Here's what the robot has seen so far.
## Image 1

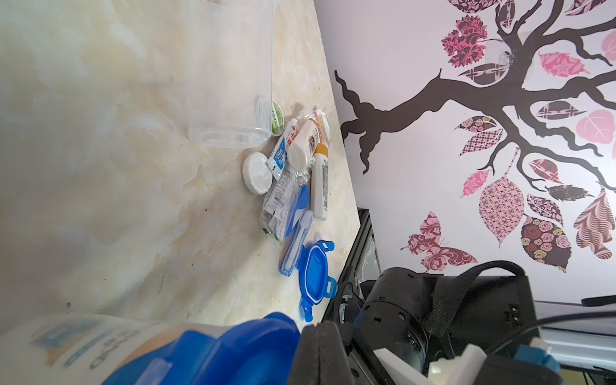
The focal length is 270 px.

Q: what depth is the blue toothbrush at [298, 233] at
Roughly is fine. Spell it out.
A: Fifteen inches.
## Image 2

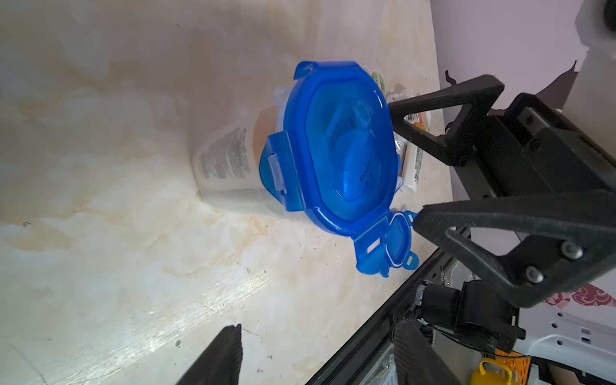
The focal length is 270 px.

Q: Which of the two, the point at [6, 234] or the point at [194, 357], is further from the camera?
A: The point at [194, 357].
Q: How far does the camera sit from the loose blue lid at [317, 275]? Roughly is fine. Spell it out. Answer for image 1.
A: Seventeen inches.
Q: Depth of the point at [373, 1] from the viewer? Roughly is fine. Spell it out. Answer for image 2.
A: Seventeen inches.
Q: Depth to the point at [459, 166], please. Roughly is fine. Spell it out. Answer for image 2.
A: Eight inches.
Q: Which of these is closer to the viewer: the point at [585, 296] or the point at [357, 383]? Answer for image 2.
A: The point at [357, 383].
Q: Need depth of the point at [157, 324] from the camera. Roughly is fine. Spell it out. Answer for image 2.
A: Eight inches.
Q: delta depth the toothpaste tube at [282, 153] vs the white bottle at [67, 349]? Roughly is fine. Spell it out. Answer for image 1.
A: Nine inches.
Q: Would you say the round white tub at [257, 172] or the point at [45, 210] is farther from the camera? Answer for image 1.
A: The round white tub at [257, 172].
